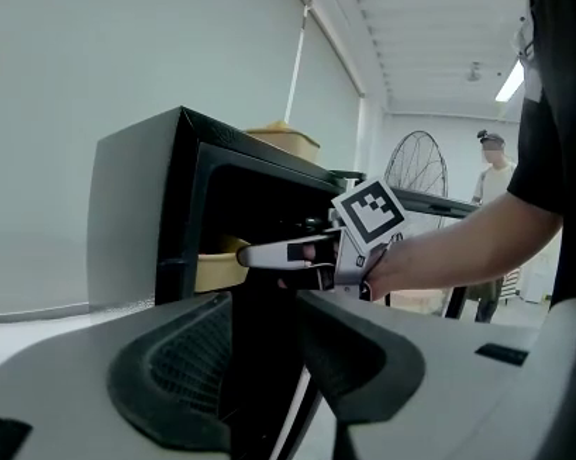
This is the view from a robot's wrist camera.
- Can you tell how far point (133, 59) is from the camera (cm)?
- 46.1 cm
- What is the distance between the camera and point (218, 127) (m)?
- 0.142 m
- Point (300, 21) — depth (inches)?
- 43.9 in
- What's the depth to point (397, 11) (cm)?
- 125.1 cm
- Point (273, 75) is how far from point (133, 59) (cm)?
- 85.2 cm
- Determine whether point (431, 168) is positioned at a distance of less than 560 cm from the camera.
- Yes
